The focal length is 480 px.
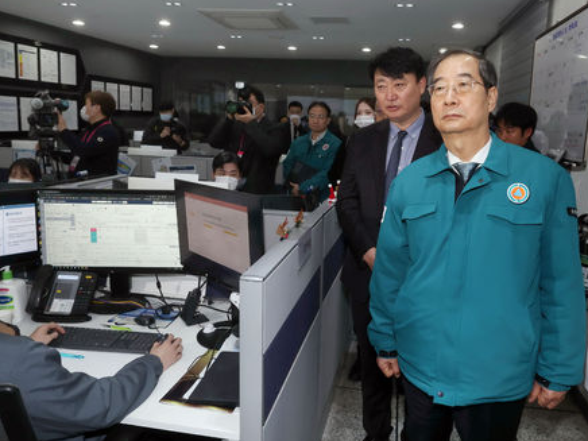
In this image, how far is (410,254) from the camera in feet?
4.45

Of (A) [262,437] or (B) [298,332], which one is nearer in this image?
(A) [262,437]

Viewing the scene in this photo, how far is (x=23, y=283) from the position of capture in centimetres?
195

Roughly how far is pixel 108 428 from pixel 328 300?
1.11 meters

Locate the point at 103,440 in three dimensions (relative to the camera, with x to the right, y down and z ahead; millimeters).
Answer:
(-490, 573, 1318)

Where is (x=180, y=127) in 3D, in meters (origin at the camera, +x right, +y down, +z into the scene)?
(-1.33, -1.11, 5.95)

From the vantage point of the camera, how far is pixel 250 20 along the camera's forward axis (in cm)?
635

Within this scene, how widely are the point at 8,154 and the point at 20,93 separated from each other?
268 centimetres

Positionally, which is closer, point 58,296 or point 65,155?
point 58,296

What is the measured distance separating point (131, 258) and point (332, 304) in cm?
93

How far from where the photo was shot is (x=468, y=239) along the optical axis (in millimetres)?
1201

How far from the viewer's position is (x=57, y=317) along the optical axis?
75.0 inches

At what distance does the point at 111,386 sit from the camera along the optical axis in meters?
1.29

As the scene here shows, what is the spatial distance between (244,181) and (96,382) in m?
2.36

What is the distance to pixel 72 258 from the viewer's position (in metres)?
1.99

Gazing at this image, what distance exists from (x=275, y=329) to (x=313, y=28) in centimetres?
624

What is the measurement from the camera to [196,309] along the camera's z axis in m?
1.91

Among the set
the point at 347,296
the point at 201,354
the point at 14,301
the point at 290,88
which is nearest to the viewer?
the point at 201,354

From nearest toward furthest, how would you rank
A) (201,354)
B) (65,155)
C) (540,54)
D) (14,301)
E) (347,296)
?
(201,354) → (14,301) → (347,296) → (540,54) → (65,155)

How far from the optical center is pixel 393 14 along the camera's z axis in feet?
18.6

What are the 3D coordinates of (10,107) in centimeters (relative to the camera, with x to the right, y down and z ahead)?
(-398, -161, 732)

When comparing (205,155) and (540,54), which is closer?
(540,54)

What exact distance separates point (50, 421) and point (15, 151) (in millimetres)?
4775
